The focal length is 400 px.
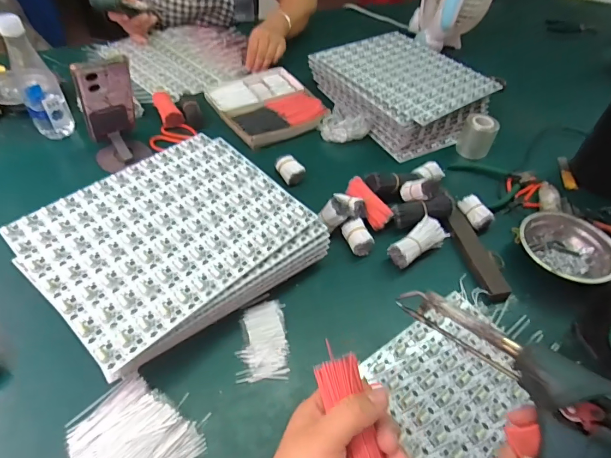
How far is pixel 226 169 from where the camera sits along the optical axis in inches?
22.18

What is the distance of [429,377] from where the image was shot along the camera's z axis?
450mm

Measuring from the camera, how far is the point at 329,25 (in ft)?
3.992

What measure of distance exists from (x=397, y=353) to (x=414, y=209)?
22.8 centimetres

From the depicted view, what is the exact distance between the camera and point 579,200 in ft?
2.280

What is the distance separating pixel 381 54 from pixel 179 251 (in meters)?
0.653

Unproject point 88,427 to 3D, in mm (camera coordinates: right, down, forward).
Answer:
(-216, 197, 393)

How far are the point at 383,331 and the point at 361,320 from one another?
0.032 meters

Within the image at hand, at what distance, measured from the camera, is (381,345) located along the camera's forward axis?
477mm

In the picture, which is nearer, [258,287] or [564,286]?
[258,287]

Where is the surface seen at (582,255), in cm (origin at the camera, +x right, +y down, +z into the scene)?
(41.1, 3.9, 58.6)

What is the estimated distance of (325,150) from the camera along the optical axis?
2.508 ft

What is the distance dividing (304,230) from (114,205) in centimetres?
24.2

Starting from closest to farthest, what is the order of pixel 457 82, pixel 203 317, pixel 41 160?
1. pixel 203 317
2. pixel 41 160
3. pixel 457 82

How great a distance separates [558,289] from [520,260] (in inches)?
2.52

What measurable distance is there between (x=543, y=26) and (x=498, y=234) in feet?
4.142

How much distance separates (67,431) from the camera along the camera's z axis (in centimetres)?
39.5

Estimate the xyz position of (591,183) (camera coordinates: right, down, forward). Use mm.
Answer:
(496, -79, 685)

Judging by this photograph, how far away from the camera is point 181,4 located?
3.342ft

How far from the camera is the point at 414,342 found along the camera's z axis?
18.89 inches

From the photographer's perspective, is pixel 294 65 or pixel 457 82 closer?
pixel 457 82

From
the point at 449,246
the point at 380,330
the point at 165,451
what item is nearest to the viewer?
the point at 165,451

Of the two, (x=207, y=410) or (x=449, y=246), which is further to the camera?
(x=449, y=246)
